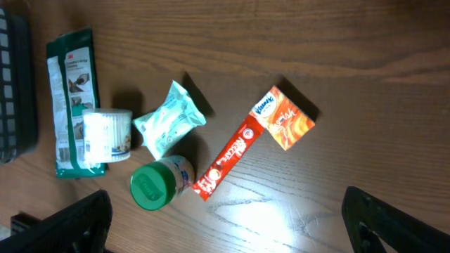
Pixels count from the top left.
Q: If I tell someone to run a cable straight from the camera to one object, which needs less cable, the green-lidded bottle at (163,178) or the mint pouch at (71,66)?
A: the green-lidded bottle
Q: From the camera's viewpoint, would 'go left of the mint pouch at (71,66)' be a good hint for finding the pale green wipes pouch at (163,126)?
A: no
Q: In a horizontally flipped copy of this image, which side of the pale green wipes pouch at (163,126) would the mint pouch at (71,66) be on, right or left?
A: right
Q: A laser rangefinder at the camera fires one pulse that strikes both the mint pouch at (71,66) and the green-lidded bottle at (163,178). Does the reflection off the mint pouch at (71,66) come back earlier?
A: no
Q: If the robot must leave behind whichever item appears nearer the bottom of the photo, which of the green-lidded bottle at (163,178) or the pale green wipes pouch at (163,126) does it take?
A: the pale green wipes pouch
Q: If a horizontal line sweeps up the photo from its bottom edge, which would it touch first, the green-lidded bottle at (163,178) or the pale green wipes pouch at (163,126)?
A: the green-lidded bottle
